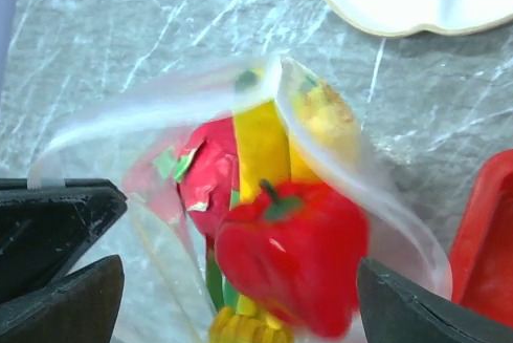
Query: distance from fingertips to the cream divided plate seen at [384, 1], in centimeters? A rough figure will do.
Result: About 28 cm
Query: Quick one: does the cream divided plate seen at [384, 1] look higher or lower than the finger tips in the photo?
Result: Higher
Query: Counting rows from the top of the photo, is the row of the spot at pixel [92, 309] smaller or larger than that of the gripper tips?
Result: Larger
